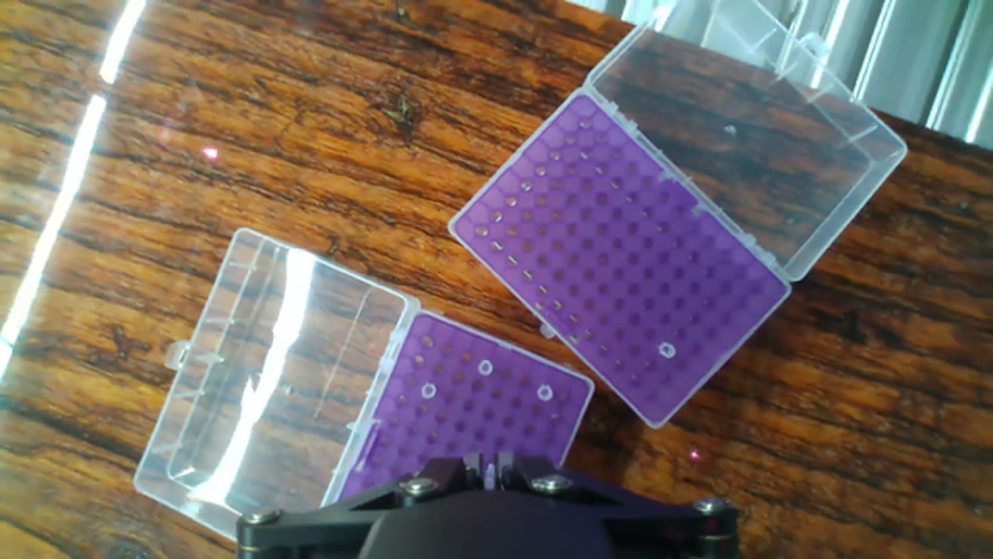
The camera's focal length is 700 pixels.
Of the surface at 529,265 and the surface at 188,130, the surface at 529,265 is higher.
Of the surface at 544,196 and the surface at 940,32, the surface at 940,32 is lower.
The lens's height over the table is 33.4 centimeters.
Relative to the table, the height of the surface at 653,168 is 4.5 centimeters.
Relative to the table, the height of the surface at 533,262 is 4.4 centimeters.
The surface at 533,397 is 4.5 centimeters above the table.
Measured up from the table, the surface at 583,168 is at 4.4 centimeters.
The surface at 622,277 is 4.4 centimeters above the table.
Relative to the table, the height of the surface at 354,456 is 4.1 centimeters.
